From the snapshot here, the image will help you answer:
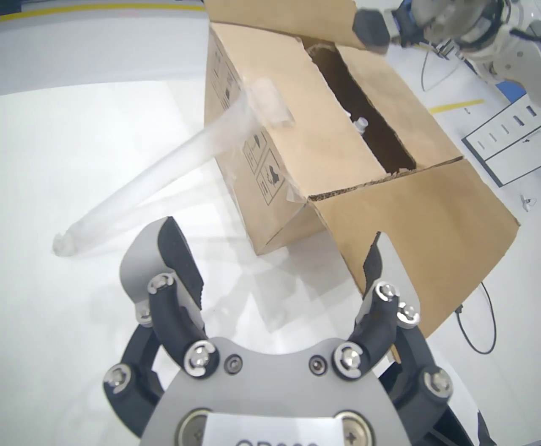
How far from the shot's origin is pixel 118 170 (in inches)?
10.97

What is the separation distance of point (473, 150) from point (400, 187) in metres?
3.187

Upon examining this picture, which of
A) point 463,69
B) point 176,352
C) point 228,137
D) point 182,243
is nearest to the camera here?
point 176,352

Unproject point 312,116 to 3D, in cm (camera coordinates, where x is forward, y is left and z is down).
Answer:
(19.9, -3.9, -10.6)

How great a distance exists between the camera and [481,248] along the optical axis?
193 millimetres

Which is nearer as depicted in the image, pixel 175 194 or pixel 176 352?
pixel 176 352

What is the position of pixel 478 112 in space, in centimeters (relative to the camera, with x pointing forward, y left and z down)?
(287.7, -322.8, -174.5)

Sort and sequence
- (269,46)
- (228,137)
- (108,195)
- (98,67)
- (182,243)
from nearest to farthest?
(182,243), (228,137), (269,46), (108,195), (98,67)

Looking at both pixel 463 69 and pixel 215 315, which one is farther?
pixel 463 69

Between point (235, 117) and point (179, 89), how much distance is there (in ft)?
0.927

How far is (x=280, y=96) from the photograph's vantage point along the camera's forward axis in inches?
7.44

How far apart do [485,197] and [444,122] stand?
9.582 feet

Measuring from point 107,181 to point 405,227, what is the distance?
1.189ft

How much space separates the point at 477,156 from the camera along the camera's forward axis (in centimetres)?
223.5

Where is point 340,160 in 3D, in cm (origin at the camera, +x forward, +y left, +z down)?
(18.9, -6.3, -5.9)

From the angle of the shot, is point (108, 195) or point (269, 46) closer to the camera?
point (269, 46)

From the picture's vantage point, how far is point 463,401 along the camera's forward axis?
0.603m

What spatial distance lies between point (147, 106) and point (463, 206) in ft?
1.577

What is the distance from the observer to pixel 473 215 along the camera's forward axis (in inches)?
8.48

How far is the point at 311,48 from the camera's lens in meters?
0.280

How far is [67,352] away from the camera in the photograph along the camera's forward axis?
0.188 m

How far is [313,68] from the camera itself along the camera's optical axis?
0.236 m
